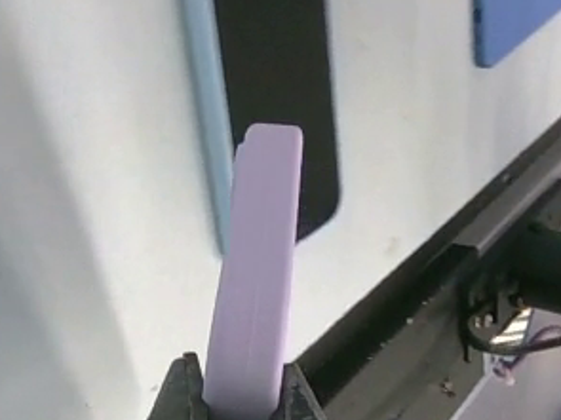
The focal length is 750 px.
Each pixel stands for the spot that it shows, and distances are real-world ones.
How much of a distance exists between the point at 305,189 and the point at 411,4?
0.439 feet

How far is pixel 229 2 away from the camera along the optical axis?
0.889ft

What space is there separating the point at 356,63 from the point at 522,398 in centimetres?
45.5

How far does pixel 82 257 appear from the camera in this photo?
0.25m

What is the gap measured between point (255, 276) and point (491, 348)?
17.57 inches

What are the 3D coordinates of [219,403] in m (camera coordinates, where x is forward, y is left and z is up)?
(0.113, 0.009, -0.030)

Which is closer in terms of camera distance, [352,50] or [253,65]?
[253,65]

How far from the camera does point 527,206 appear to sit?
588 millimetres

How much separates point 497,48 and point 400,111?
4.47 inches

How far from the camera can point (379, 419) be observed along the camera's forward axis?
0.45 meters

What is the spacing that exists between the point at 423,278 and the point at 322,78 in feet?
0.68

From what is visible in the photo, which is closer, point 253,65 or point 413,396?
point 253,65

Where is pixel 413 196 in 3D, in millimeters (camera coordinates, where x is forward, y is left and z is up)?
(441, -77, 7)

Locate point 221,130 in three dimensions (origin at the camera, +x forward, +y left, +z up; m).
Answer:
(0.283, 0.022, 0.029)

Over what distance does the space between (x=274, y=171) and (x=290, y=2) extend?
0.18 meters

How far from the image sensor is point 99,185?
0.25m

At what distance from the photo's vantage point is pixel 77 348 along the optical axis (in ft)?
0.83

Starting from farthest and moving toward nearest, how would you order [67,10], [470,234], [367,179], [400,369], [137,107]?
[470,234], [400,369], [367,179], [137,107], [67,10]

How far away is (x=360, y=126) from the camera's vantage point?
1.244 ft

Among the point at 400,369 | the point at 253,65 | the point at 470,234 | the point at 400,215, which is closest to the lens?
the point at 253,65

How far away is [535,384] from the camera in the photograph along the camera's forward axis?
0.72m

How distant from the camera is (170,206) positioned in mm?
280

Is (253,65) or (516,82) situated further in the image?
(516,82)
